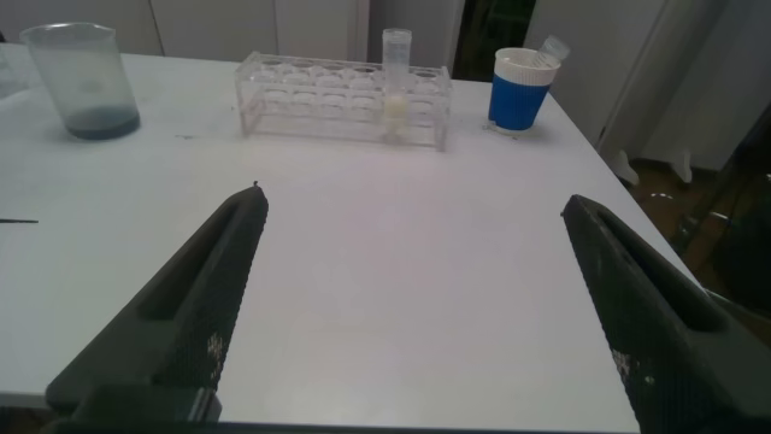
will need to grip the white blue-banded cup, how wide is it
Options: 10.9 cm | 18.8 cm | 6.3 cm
6.3 cm
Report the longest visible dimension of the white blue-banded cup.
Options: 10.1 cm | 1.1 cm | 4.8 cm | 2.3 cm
10.1 cm
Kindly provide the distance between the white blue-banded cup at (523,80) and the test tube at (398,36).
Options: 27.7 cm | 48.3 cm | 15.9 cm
15.9 cm
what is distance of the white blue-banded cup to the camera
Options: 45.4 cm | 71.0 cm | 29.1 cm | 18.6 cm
45.4 cm
